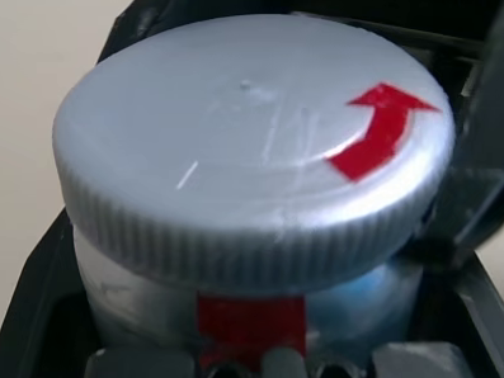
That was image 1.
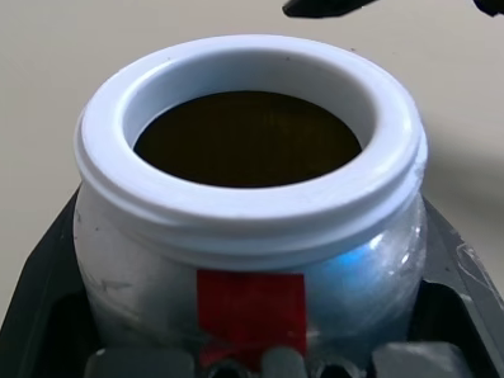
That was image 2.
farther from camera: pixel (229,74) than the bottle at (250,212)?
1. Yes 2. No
1
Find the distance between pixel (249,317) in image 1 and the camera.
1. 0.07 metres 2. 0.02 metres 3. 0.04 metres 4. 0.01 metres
1
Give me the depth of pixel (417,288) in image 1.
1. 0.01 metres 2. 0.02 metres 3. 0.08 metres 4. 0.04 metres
3
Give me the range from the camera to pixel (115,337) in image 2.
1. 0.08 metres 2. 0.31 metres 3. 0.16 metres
1
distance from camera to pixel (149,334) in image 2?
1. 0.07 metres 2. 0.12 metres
1
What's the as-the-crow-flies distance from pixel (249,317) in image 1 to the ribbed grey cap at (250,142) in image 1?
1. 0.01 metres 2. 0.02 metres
2
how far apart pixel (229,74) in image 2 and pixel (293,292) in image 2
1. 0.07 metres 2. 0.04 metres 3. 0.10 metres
2
